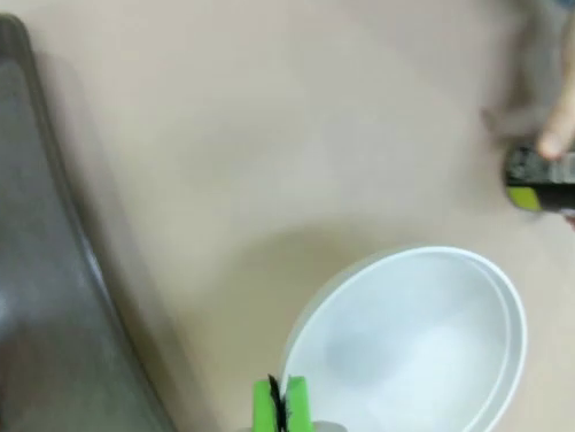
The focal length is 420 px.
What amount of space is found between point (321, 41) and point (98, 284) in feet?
0.66

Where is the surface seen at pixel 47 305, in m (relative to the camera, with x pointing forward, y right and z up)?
(0.208, -0.138, -0.050)

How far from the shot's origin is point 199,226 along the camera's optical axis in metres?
0.24

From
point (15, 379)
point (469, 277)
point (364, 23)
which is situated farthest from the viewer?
point (364, 23)

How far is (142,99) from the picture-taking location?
0.23 m

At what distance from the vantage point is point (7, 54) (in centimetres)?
19.6

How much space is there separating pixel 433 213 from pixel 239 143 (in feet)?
0.46

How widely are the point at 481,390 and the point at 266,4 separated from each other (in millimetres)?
246

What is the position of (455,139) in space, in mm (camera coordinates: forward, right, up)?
(277, 119, 55)

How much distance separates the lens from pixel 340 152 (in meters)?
0.26

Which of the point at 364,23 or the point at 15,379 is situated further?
the point at 364,23

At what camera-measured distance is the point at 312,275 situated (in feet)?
0.83

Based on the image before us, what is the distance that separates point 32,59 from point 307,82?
168mm

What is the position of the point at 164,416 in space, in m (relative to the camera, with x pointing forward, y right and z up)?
(0.232, -0.076, -0.125)

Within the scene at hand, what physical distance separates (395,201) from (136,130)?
0.549 ft

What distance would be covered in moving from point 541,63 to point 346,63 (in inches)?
7.30

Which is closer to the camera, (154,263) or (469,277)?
(469,277)

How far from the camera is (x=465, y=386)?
0.17 metres

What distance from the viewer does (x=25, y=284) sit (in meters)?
0.20

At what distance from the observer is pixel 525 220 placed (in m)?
0.30

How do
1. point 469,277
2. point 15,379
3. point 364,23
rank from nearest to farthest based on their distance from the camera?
point 469,277 → point 15,379 → point 364,23

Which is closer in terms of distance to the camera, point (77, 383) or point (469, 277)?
point (469, 277)

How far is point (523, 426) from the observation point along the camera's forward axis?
31.7cm
